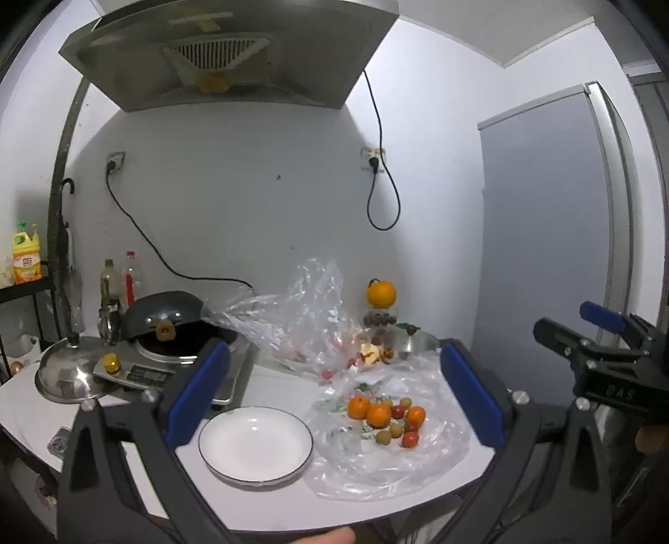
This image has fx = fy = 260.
viewer distance to the spot at (353, 218) ... 87.9 cm.
Distance (the spot at (389, 386), the spot at (351, 139)) ... 80.7 cm.
the spot at (310, 381) depth value ... 56.3 cm.
distance from camera to the spot at (208, 461) ... 24.8 cm.
camera depth of the spot at (238, 307) ... 65.0 cm.
measured depth of the spot at (351, 139) ... 84.9 cm.
the spot at (400, 388) camera range ... 49.5 cm.
